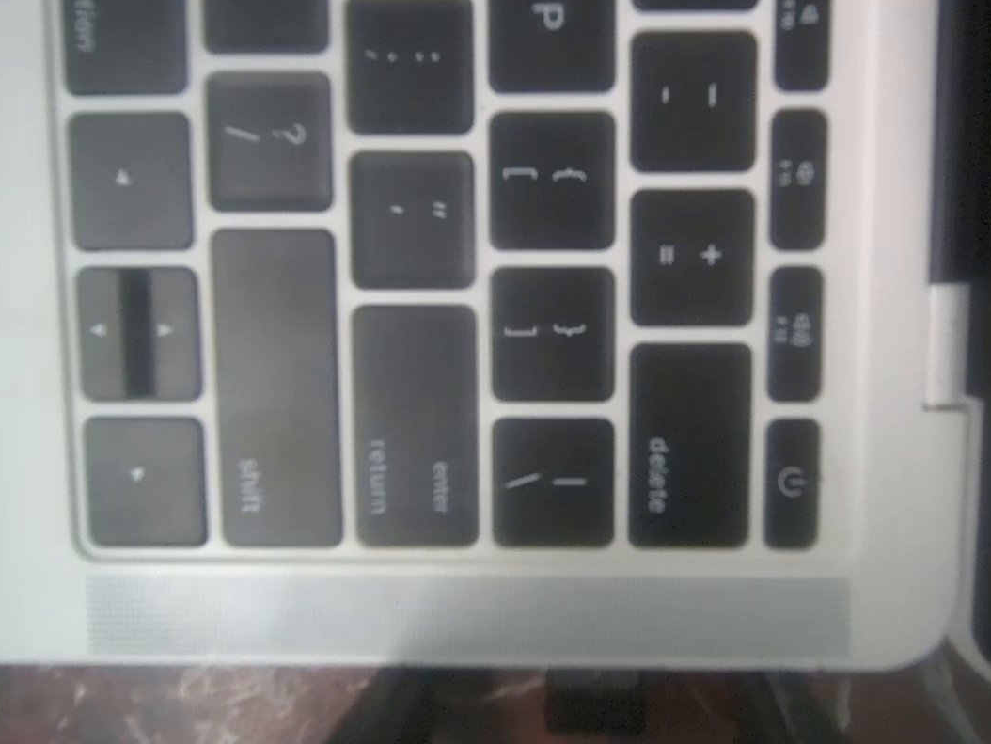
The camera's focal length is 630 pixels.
distance from fingertips to the wireless mouse receiver at (593, 700)? -> Right now, the wireless mouse receiver at (593, 700) is 0.006 m from the gripper tips.
